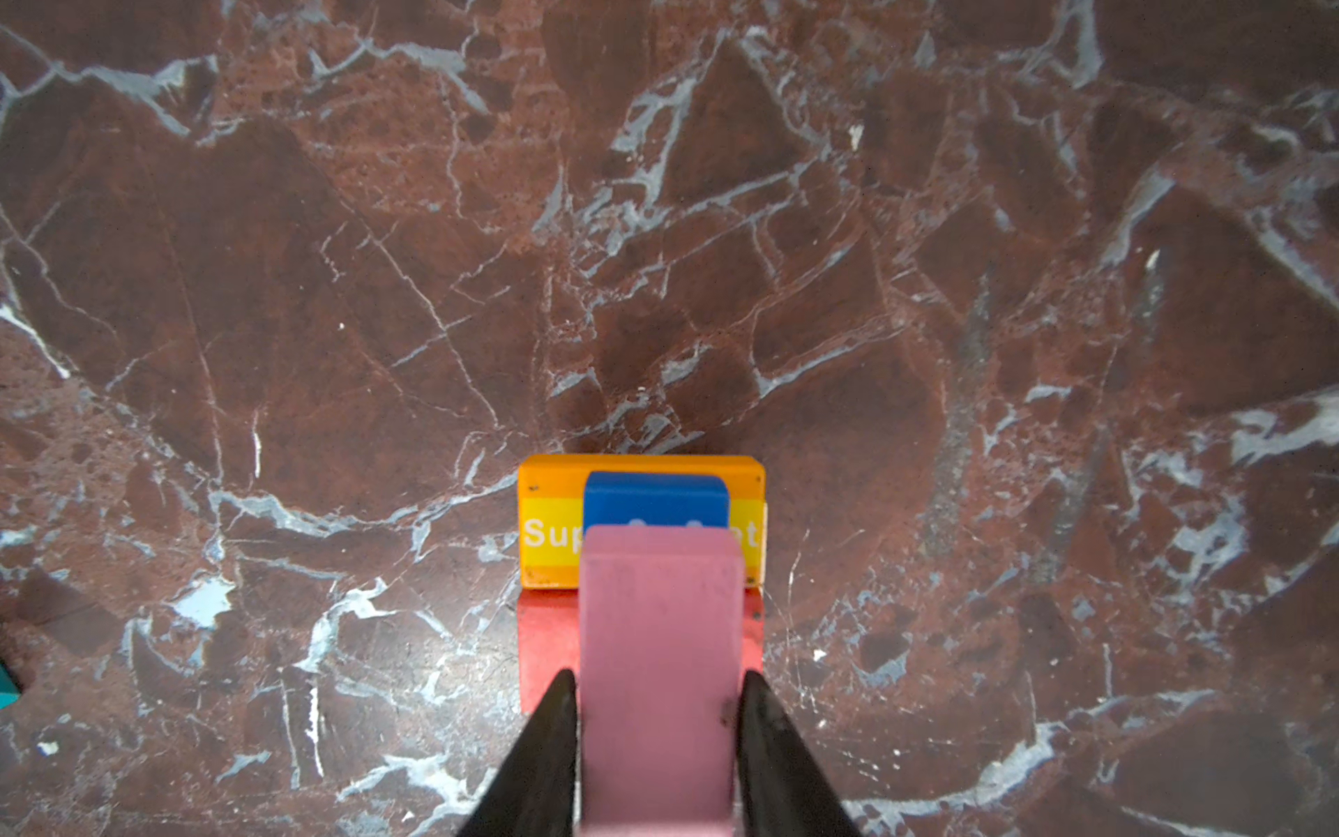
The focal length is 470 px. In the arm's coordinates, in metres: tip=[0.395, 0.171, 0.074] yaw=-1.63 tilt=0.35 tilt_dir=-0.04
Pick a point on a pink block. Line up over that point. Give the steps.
Pink block: at (661, 653)
Spot straight below the gripper: (647, 692)
Gap right in the image ≈ 0.003 m
Gap up in the image ≈ 0.013 m
Image right, in the arm's axes = (cos(yaw), sin(yaw)) = (cos(-1.63), sin(-1.63)) = (-0.059, -0.998)
Image up, in the arm's axes = (-sin(yaw), cos(yaw)) = (0.998, -0.059)
Move = gap right · image right + gap up · image up = 0.003 · (-0.059, -0.998) + 0.013 · (0.998, -0.059) = (0.013, -0.004) m
Goal = tip + move = (0.395, 0.171) + (0.013, -0.004) = (0.408, 0.167) m
Distance to move = √(0.013² + (-0.004)²) = 0.014 m
Lined up before the move (within 0.02 m)? 0.014 < 0.02, so yes
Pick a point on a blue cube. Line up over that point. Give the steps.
Blue cube: at (656, 499)
Spot straight below the gripper: (647, 692)
Gap right in the image ≈ 0.002 m
Gap up in the image ≈ 0.034 m
Image right, in the arm's axes = (cos(yaw), sin(yaw)) = (cos(-1.63), sin(-1.63)) = (-0.059, -0.998)
Image up, in the arm's axes = (-sin(yaw), cos(yaw)) = (0.998, -0.059)
Move = gap right · image right + gap up · image up = 0.002 · (-0.059, -0.998) + 0.034 · (0.998, -0.059) = (0.034, -0.004) m
Goal = tip + move = (0.395, 0.171) + (0.034, -0.004) = (0.429, 0.167) m
Distance to move = √(0.034² + (-0.004)²) = 0.034 m
Lined up before the move (within 0.02 m)? 0.034 ≥ 0.02, so no
